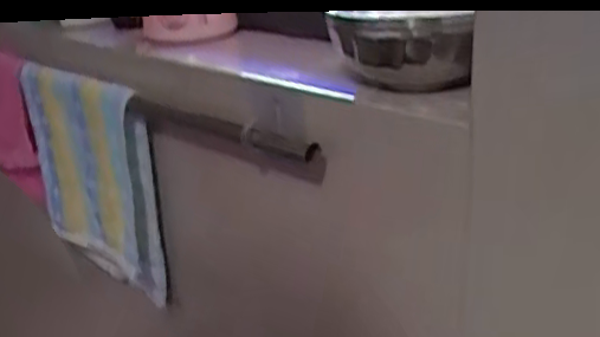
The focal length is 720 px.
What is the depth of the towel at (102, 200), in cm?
84.6
